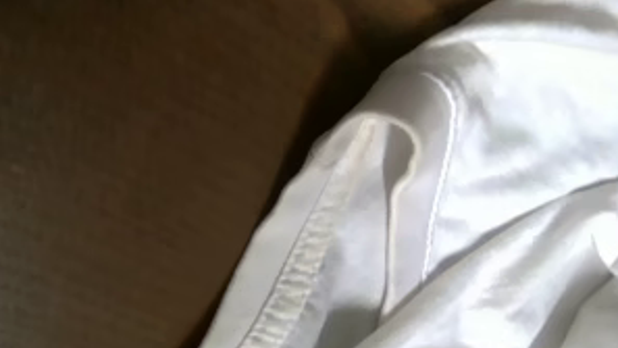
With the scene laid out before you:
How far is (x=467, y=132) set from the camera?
0.186 meters

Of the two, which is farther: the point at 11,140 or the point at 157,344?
the point at 157,344

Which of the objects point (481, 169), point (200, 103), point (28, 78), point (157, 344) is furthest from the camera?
point (481, 169)

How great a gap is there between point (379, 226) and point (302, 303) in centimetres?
2.9

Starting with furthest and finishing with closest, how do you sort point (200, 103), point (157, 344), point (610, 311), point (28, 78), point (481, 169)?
point (610, 311) > point (481, 169) > point (157, 344) > point (200, 103) > point (28, 78)

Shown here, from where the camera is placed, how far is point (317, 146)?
0.170 m

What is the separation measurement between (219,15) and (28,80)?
0.043 m

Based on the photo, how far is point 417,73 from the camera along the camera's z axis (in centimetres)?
17.3

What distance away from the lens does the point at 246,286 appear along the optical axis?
0.579ft

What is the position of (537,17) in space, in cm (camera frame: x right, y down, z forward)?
(5.6, -3.9, 18.5)

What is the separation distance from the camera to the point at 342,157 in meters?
0.171

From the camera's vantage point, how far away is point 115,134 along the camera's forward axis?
14.5 centimetres

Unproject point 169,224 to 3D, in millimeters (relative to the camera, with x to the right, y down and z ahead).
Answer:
(-34, 12, 162)

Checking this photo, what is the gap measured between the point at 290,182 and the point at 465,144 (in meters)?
0.048

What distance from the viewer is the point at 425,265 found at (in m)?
0.202

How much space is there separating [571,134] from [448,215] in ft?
0.144

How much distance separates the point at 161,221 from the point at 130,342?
0.117 feet

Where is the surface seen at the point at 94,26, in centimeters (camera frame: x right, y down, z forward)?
(-4.4, -3.0, 13.3)

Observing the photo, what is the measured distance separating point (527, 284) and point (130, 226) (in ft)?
0.422

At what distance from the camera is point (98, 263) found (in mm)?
156

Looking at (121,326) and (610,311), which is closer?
(121,326)

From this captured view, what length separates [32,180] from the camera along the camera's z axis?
5.49 inches

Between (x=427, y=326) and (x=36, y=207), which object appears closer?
(x=36, y=207)
